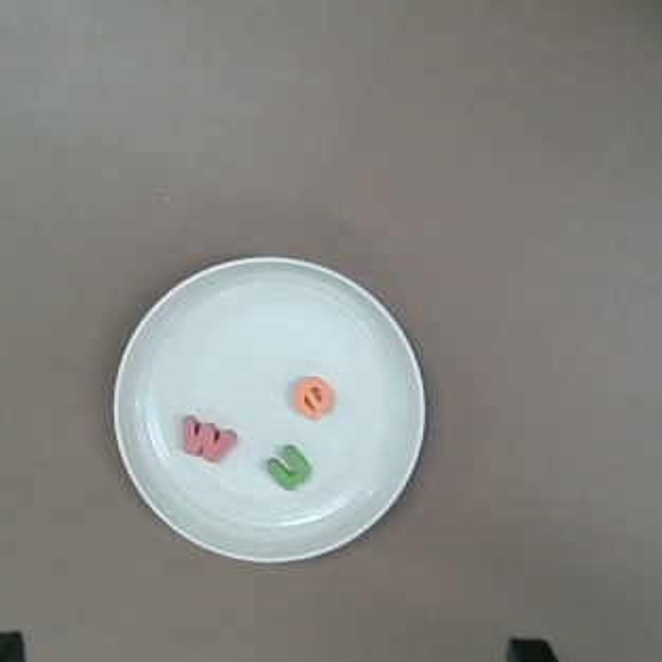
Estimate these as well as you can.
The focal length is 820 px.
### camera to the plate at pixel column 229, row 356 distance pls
I'd say 54.0 cm.

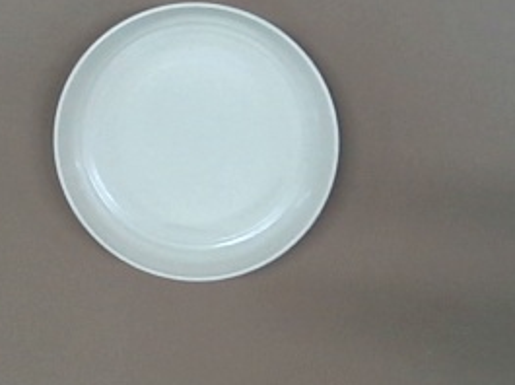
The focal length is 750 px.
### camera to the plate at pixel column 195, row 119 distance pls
I'd say 54.1 cm.

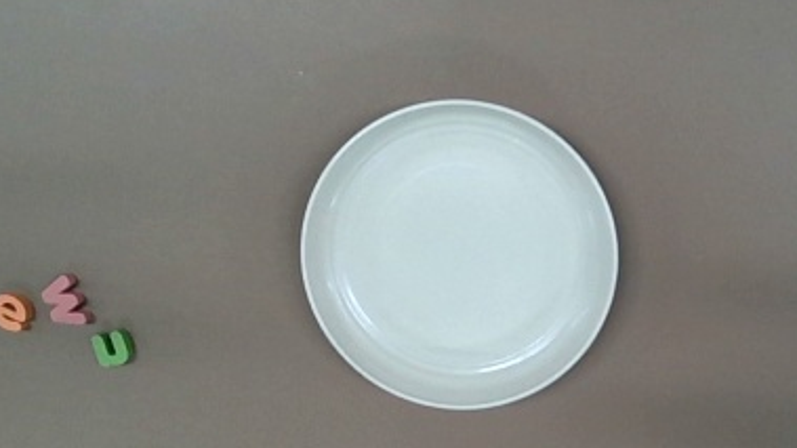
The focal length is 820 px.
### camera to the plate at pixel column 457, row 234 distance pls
I'd say 52.6 cm.

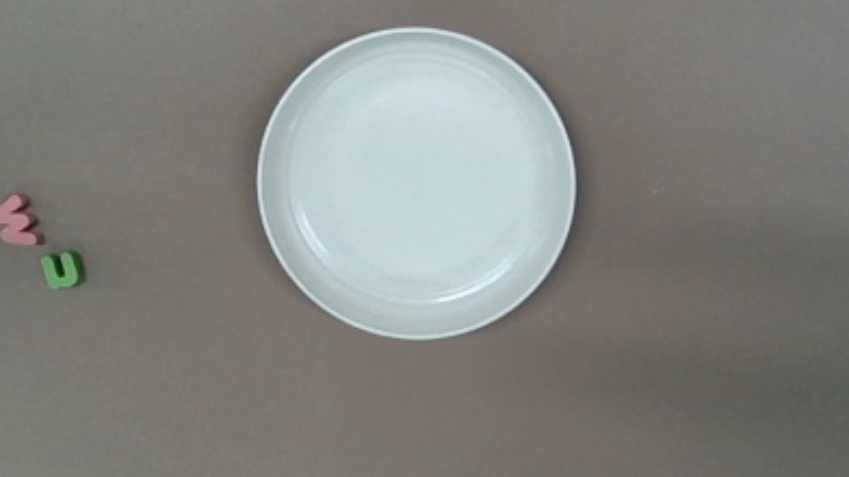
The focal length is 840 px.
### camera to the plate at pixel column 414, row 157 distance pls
I'd say 53.8 cm.

